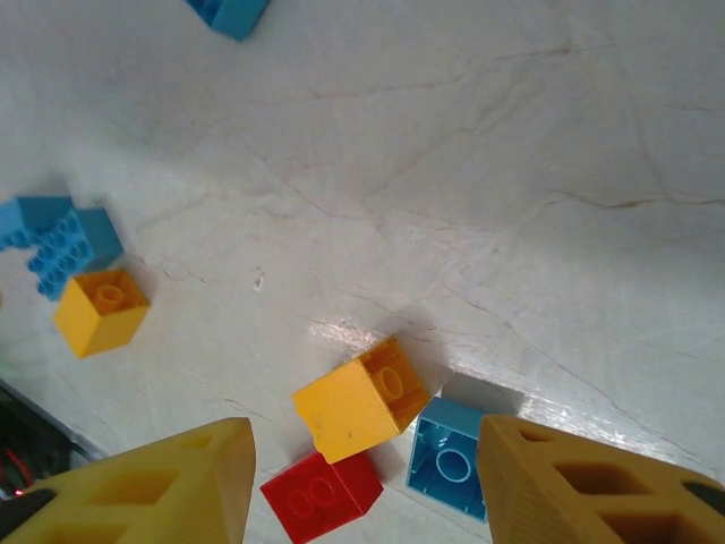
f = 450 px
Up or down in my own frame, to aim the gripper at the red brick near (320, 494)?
down
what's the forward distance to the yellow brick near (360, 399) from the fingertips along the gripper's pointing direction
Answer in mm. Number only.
59
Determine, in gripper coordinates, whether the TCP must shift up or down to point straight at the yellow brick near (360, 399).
down
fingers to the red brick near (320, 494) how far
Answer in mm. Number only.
121
